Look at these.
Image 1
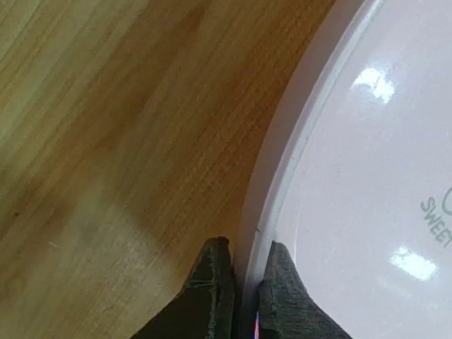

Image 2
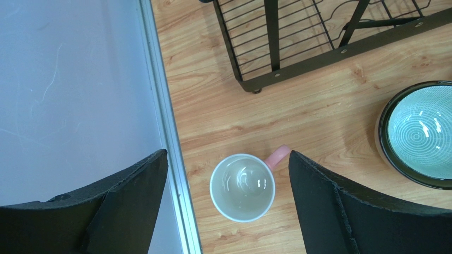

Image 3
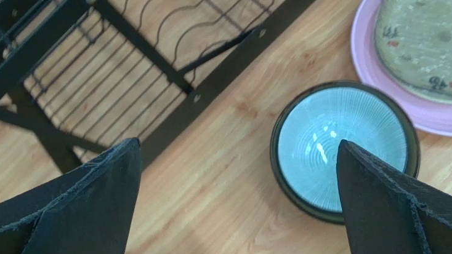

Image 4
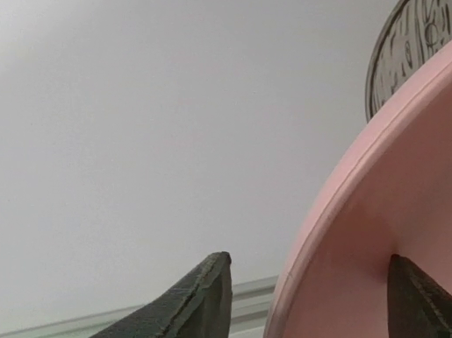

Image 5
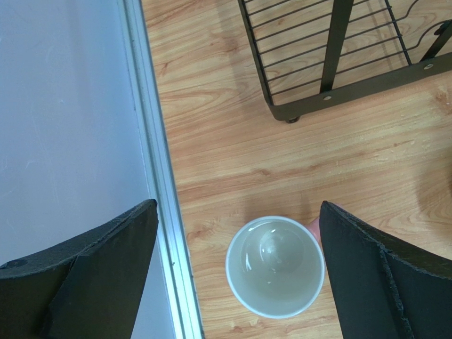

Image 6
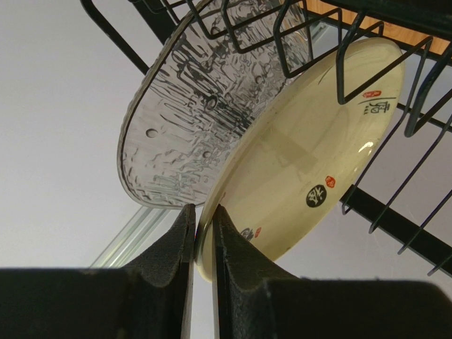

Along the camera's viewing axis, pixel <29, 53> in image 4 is 384 mm out.
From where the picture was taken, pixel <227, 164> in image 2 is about 304 mm away.
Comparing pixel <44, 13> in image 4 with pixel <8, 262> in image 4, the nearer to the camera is pixel <44, 13> in image 4.
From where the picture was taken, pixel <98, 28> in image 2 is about 388 mm away.
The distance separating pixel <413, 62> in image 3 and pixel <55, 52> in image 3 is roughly 454 mm.
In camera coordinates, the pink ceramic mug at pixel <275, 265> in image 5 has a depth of 338 mm.
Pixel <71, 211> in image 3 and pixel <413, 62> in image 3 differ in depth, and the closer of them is pixel <71, 211> in image 3.
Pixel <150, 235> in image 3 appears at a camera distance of 455 mm.
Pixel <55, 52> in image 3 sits 550 mm from the camera.
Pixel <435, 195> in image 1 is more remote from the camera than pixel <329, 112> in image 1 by 29 mm.
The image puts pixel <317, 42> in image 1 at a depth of 118 mm.
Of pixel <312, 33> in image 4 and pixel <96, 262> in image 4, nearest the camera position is pixel <312, 33> in image 4.
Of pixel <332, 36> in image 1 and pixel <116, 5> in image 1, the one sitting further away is pixel <116, 5> in image 1.
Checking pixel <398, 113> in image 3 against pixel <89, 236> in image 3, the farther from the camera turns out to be pixel <398, 113> in image 3.
